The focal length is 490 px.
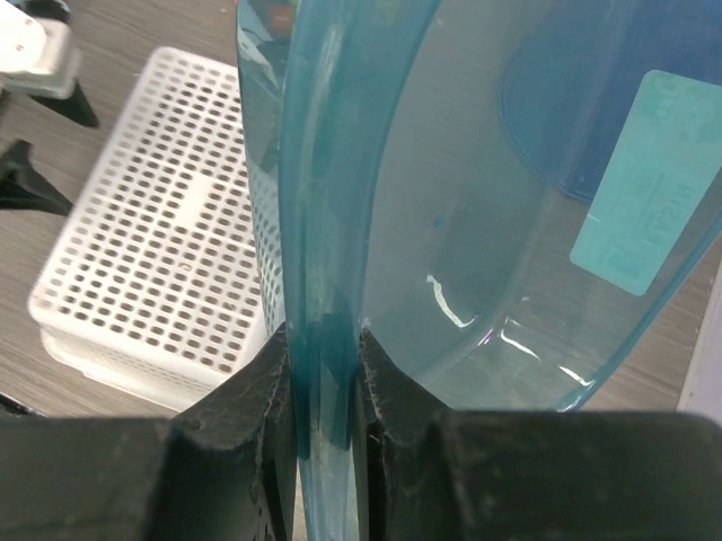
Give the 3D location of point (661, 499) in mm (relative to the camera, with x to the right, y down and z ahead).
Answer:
(19, 15, 32)

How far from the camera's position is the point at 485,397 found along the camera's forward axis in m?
0.25

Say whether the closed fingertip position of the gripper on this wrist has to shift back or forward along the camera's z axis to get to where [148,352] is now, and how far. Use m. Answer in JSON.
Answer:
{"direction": "forward", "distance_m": 0.229}

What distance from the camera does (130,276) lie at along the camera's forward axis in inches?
15.28

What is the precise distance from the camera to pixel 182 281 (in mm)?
392

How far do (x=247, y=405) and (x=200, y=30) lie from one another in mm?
601

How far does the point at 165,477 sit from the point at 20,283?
1.844 feet

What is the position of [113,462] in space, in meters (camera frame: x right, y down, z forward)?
(-0.017, 0.013, 0.031)

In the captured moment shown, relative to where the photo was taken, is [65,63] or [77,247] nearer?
[65,63]

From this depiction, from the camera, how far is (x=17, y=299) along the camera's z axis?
0.48 metres

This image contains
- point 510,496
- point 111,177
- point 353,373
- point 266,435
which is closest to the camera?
point 510,496

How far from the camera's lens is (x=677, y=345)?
1.711 feet

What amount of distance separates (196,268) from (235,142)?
4.77 inches

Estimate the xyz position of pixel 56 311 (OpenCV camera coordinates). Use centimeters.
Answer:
(-24.5, 3.3, 37.7)

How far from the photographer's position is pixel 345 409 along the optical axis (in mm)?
122

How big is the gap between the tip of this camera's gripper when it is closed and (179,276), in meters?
0.29

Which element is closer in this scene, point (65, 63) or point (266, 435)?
point (266, 435)

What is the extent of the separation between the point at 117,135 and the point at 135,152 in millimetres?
25

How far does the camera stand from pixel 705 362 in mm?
515

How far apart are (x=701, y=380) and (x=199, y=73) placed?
0.58 meters

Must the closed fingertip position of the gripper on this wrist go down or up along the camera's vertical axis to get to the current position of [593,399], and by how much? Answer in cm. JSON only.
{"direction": "down", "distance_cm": 11.0}

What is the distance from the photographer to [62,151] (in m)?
0.52

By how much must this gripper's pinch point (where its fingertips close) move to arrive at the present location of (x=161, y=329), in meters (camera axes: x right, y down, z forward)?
(-0.151, 0.028, 0.238)

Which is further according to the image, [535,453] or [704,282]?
[704,282]

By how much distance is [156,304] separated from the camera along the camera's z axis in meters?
0.39

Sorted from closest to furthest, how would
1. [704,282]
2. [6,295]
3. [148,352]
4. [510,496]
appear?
[510,496] → [148,352] → [6,295] → [704,282]

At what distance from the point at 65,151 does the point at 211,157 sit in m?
0.22
